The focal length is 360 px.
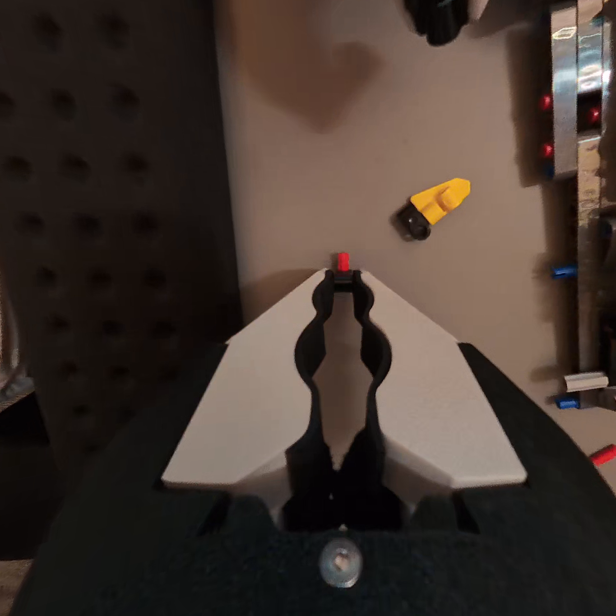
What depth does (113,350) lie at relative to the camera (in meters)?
0.170

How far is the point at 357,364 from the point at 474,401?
0.330ft

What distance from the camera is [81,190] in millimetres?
150

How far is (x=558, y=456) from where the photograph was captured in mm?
62

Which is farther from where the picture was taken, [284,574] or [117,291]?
[117,291]

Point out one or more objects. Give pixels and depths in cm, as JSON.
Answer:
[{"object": "red pin", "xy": [342, 261], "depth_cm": 15.1}]

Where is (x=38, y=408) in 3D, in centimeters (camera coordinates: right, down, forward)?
(-24.2, 9.2, 36.6)

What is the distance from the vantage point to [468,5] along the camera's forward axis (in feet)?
0.245

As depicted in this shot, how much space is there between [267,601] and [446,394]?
0.051m

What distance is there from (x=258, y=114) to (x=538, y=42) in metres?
0.107

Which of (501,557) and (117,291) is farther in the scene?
(117,291)

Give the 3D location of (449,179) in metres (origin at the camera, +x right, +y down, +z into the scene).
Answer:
(0.059, -0.053, 0.143)

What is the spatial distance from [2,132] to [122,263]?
0.198ft

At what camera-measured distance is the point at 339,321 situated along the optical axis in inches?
6.68

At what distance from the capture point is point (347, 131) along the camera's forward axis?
14.5 centimetres

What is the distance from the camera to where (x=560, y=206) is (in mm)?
137

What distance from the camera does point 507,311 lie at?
15.4cm
